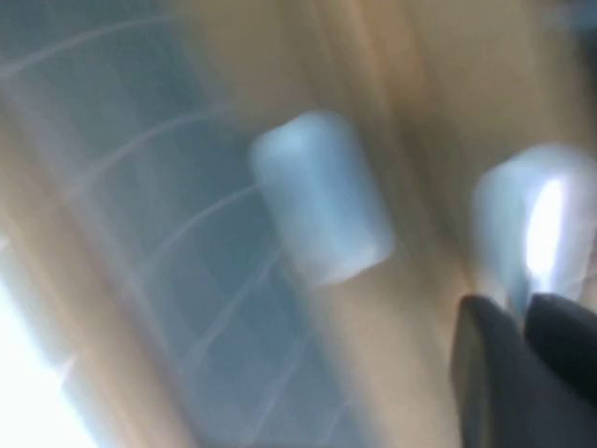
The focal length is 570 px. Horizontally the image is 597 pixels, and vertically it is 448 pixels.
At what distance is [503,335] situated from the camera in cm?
9.3

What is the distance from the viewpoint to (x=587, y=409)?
69mm

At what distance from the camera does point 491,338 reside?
9.3cm

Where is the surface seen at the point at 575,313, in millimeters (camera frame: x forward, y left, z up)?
(104, -49, -16)

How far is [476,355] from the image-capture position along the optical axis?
10.0cm

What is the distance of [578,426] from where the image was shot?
0.211 feet

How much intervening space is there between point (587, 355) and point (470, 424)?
2.5cm

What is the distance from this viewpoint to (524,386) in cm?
7.6

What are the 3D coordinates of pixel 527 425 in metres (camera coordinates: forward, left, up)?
(0.064, -0.025, -0.022)

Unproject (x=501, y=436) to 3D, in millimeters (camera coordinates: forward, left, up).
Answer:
(62, -22, -23)

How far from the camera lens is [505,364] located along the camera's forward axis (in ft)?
0.274

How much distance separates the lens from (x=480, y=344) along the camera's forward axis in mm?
97

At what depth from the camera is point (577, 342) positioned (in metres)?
0.096
